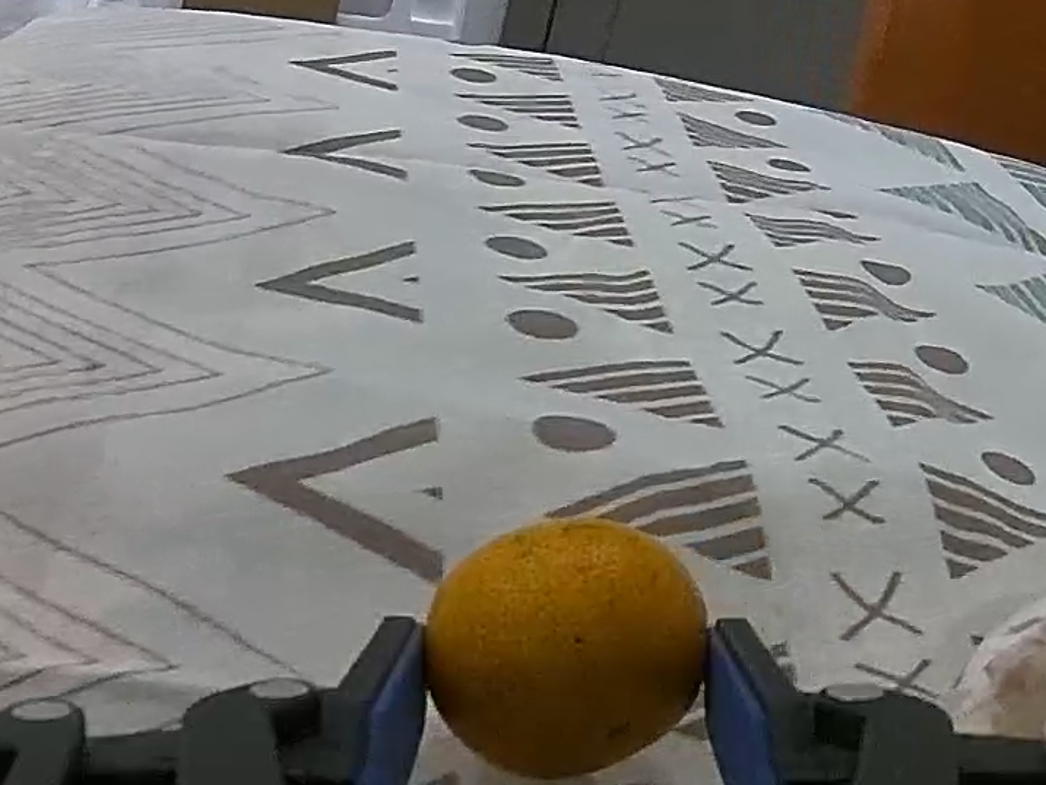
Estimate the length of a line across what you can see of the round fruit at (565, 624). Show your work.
True span ≈ 3.6 cm
Edges: (565, 521), (565, 776)
Apparent span = 776 - 521 = 255 px
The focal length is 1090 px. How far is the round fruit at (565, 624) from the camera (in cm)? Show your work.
Distance from the camera = focal length × true span / apparent span = 1090 × 3.6 / 255 = 15.4 cm
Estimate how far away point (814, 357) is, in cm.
29.8
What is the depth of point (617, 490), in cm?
23.2
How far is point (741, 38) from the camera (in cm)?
167.6
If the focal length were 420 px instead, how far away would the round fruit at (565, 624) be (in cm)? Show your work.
Distance from the camera = focal length × true span / apparent span = 420 × 3.6 / 255 = 5.9 cm
